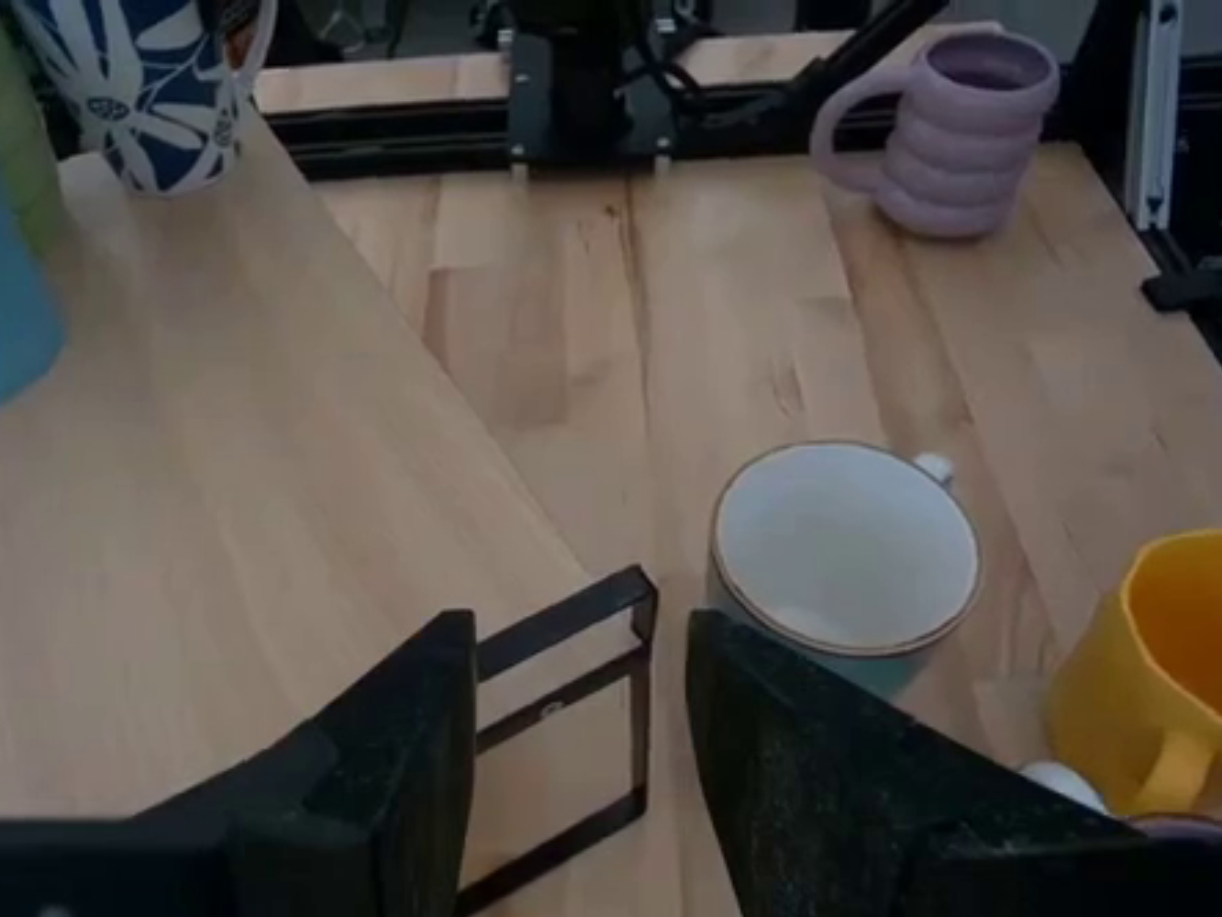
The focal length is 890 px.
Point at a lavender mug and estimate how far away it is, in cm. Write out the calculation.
Position in the image: (978, 86)
Edges: (845, 87), (1030, 159)
Apparent span = sqrt((1030 - 845)^2 + (159 - 87)^2) = 199 px
True span: about 12.1 cm
Distance = focal length * true span / apparent span = 890 * 12.1 / 199 = 54.1 cm
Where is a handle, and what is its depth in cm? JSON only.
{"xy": [884, 81], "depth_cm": 55.1}
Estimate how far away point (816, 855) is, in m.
0.073
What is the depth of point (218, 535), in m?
0.297
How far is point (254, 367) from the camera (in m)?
0.349
